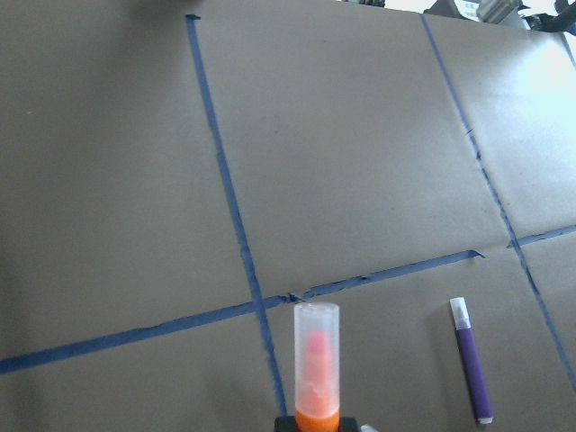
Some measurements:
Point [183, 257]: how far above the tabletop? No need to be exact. About 0.00 m.
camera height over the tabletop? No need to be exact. About 0.37 m.
